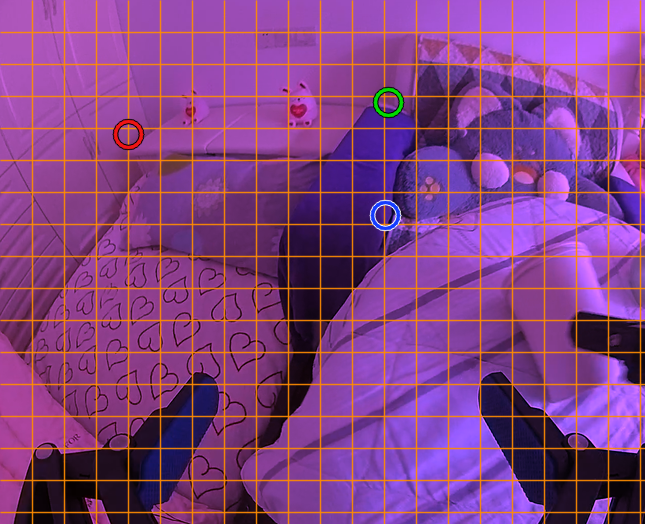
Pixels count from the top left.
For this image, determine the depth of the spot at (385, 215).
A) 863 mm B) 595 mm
B)
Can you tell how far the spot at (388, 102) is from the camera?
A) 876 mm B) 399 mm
A)
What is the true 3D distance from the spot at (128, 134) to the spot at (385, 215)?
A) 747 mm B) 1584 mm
B)
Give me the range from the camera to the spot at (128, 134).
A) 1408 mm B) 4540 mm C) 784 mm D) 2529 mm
A)
